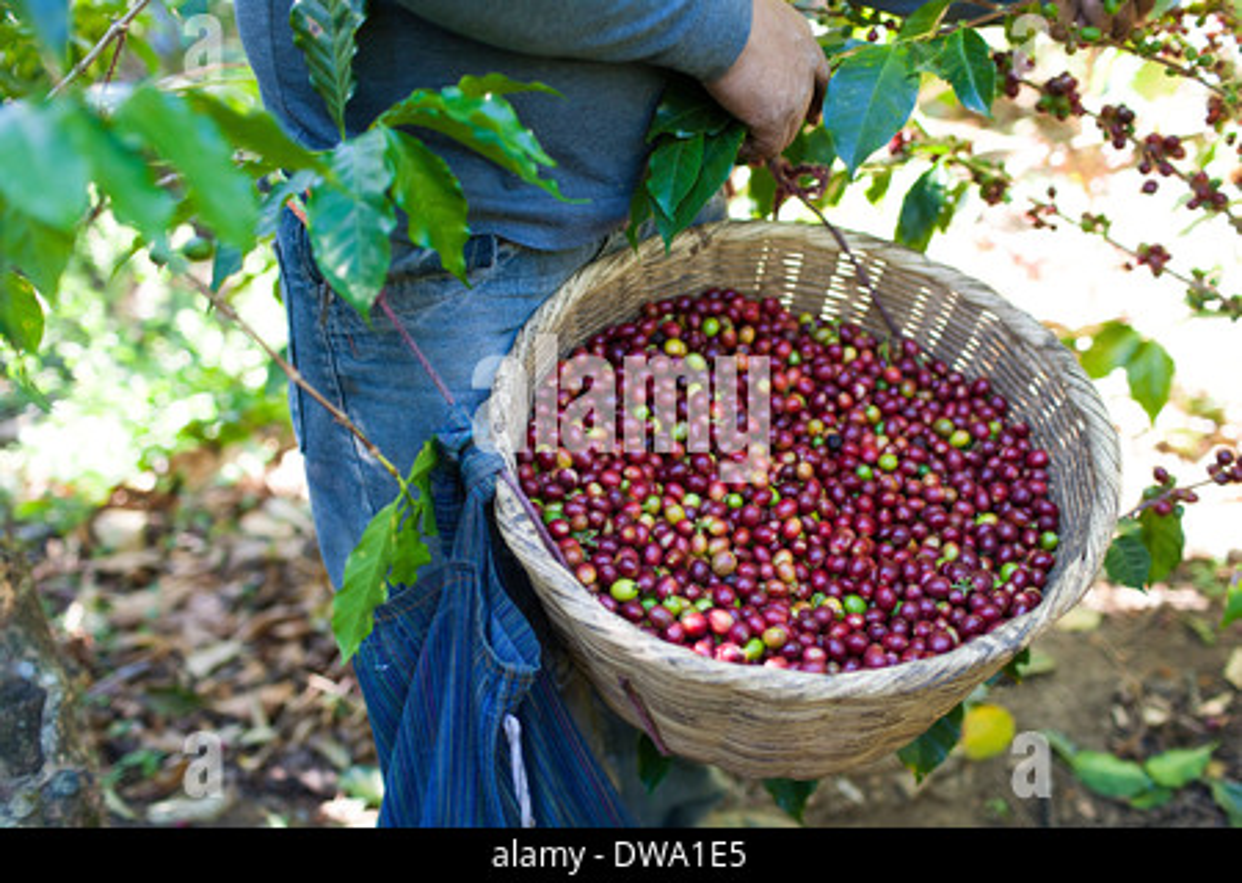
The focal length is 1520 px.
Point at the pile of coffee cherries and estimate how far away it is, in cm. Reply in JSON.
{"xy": [812, 511], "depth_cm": 109.8}
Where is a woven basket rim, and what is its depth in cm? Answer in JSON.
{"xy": [892, 674], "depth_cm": 87.2}
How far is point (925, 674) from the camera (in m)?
0.875
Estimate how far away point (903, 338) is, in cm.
121.9
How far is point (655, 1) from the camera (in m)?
0.890
